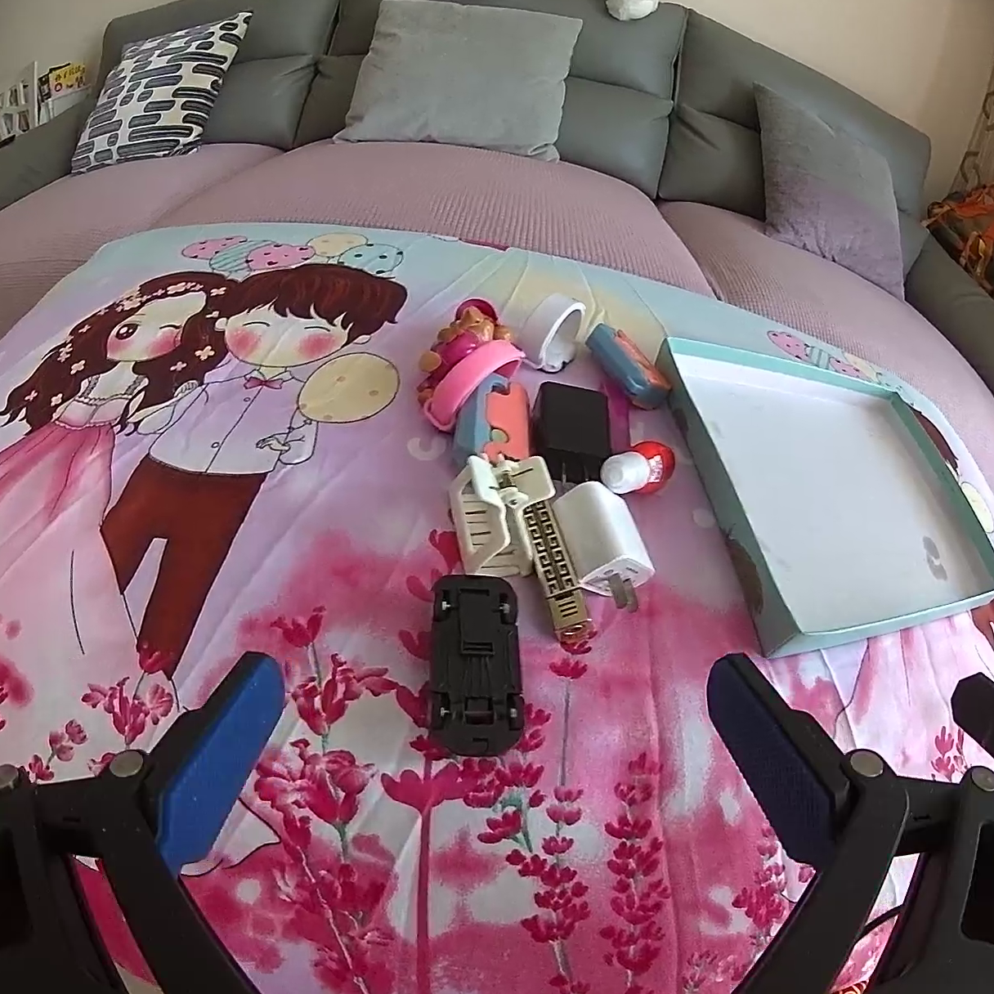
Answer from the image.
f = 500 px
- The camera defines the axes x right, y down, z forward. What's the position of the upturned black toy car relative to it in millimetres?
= (-6, 57, 179)
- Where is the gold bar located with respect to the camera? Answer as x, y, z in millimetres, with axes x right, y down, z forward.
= (30, 27, 215)
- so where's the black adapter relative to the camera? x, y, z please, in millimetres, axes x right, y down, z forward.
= (43, -45, 267)
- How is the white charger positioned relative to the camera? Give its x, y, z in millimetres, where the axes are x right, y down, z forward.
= (50, 12, 212)
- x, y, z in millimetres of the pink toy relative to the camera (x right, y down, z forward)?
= (-9, -80, 258)
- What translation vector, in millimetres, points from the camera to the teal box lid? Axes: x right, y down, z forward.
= (165, -62, 325)
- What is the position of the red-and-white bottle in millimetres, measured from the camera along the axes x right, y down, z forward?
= (78, -24, 244)
